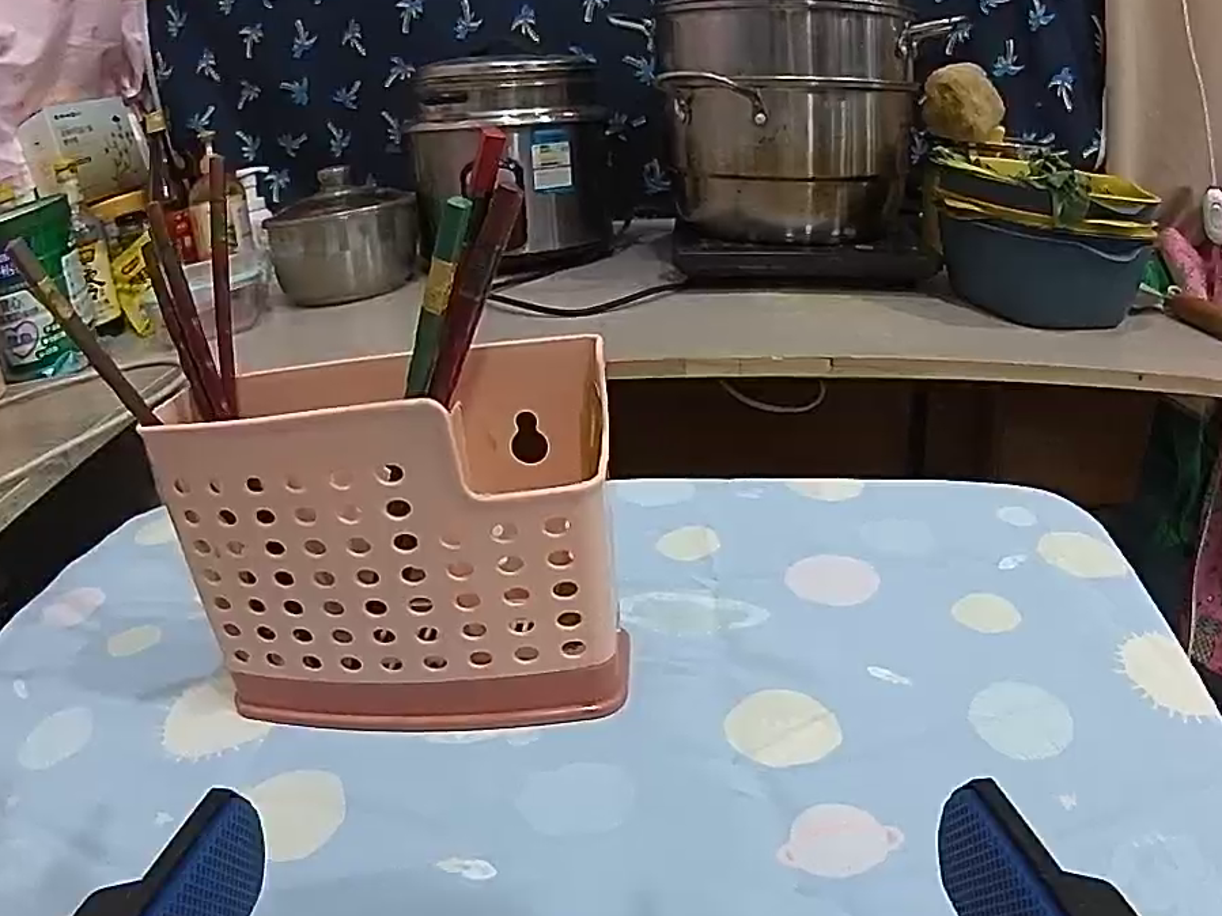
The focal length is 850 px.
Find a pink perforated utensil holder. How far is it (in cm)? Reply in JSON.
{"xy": [390, 561], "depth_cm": 31.6}
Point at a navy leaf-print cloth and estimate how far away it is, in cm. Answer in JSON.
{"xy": [292, 52], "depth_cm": 105.1}
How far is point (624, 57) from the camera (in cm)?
102.4
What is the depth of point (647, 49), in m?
1.012
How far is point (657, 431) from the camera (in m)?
0.771
